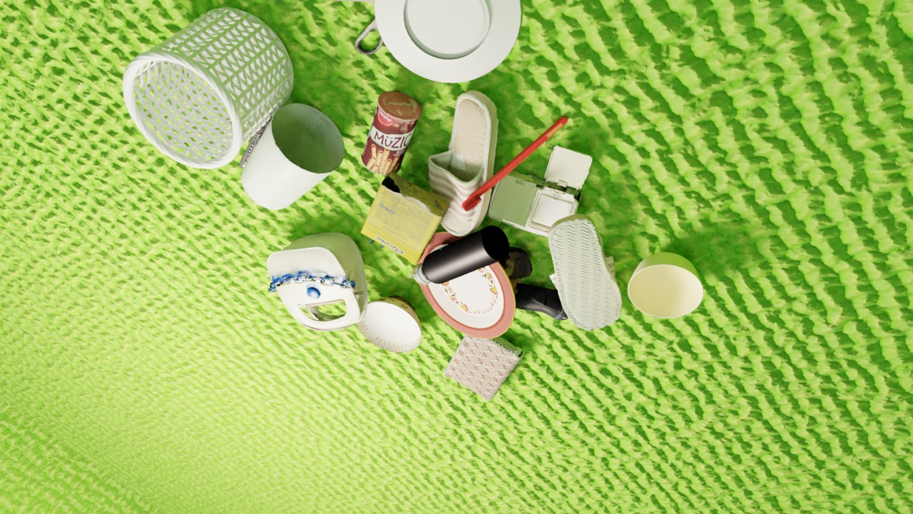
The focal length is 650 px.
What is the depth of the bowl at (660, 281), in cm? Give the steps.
Edge pixels: (627, 287), (703, 287)
Actual size: about 12.8 cm
Size in the image = 703 - 627 = 76 px
Depth = focal length * actual size / size in the image = 650 * 12.8 / 76 = 109.5 cm
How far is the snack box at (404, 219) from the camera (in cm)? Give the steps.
Edge pixels: (419, 186), (387, 247)
Actual size: about 11.9 cm
Size in the image = sqrt((419 - 387)^2 + (247 - 186)^2) = 69 px
Depth = focal length * actual size / size in the image = 650 * 11.9 / 69 = 112.1 cm
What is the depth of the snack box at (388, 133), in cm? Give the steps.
Edge pixels: (403, 93), (380, 174)
Actual size: about 13.7 cm
Size in the image = sqrt((403 - 380)^2 + (174 - 93)^2) = 84 px
Depth = focal length * actual size / size in the image = 650 * 13.7 / 84 = 106.0 cm
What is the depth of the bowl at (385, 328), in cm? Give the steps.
Edge pixels: (357, 324), (419, 324)
Actual size: about 13.1 cm
Size in the image = 419 - 357 = 62 px
Depth = focal length * actual size / size in the image = 650 * 13.1 / 62 = 137.3 cm
